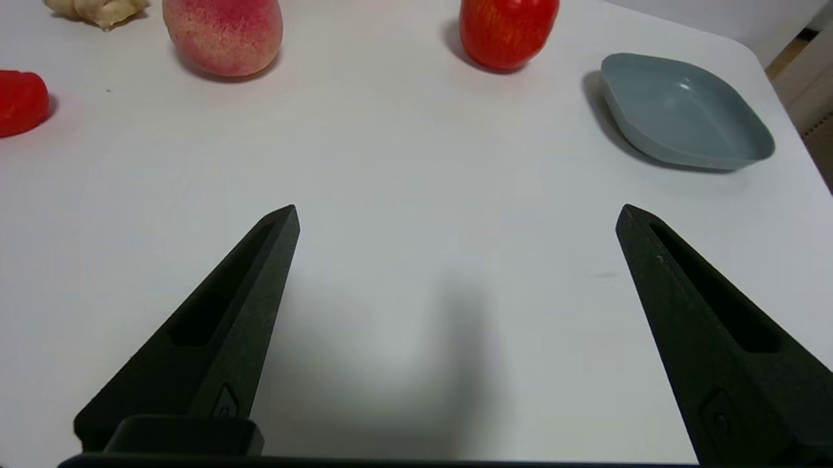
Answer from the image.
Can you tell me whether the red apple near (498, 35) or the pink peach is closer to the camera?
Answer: The pink peach is nearer.
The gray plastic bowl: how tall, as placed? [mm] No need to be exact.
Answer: I'd say 22 millimetres.
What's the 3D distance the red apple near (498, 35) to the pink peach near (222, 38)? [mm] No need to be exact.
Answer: Around 200 millimetres, point to point.
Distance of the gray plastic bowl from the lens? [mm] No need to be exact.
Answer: The depth is 373 millimetres.
